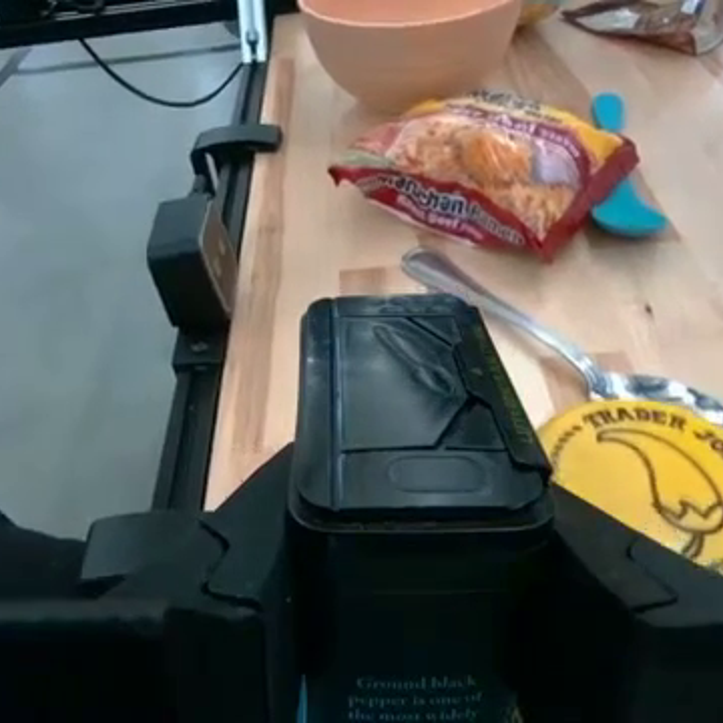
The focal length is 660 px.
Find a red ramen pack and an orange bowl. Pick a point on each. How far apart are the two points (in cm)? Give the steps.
Red ramen pack: pixel (478, 165), depth ≈ 32.0 cm
Orange bowl: pixel (404, 41), depth ≈ 38.0 cm
Gap across the image ≈ 9.6 cm
Depth gap = 38.0 - 32.0 = 6.0 cm
Total distance = √(gap across the image² + depth gap²) = √(9.6² + 6.0²) = 11.3 cm
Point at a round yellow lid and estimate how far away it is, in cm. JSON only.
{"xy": [677, 499], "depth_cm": 11.1}
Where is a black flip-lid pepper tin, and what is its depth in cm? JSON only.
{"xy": [414, 434], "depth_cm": 8.2}
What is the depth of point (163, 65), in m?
2.776
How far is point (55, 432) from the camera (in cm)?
142.3
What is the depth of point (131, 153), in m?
2.283
